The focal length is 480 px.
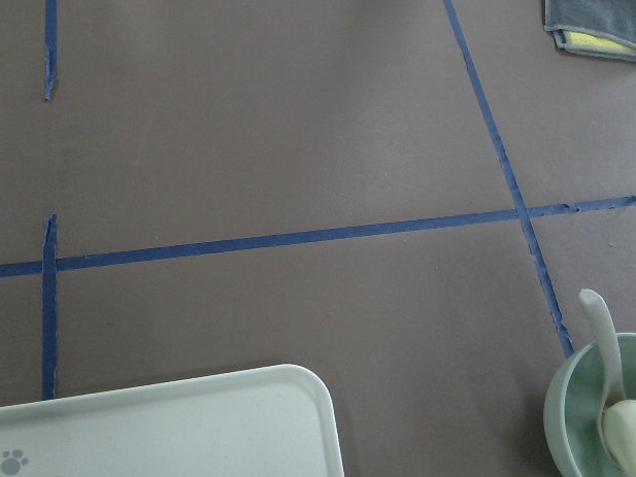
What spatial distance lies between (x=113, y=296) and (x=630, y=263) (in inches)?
17.73

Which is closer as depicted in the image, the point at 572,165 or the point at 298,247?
the point at 298,247

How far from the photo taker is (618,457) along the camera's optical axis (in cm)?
35.6

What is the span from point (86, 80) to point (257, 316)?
253 millimetres

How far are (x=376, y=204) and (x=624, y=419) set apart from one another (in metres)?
0.25

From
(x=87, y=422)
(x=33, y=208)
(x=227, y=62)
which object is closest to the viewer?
(x=87, y=422)

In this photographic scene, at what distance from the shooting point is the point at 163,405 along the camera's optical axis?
1.096 ft

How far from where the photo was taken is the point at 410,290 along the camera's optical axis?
15.66 inches

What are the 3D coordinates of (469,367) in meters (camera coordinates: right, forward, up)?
(0.121, 0.383, -0.103)

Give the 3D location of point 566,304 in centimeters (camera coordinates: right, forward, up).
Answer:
(21.7, 41.7, -5.8)

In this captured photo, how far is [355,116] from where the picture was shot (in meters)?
0.45

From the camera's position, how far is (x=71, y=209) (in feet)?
1.23

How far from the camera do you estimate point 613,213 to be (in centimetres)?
45.9

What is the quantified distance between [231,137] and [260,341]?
17.8cm

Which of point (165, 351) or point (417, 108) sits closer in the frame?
point (165, 351)

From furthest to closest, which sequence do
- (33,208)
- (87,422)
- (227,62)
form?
1. (227,62)
2. (33,208)
3. (87,422)

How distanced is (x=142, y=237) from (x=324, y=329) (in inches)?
6.25

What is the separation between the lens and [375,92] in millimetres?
462

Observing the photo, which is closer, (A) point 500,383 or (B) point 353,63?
(A) point 500,383

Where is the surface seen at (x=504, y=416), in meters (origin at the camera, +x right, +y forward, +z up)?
(0.146, 0.373, -0.140)

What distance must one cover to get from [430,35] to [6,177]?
1.358ft

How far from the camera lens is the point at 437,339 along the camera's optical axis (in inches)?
15.22

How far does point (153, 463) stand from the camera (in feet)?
1.05
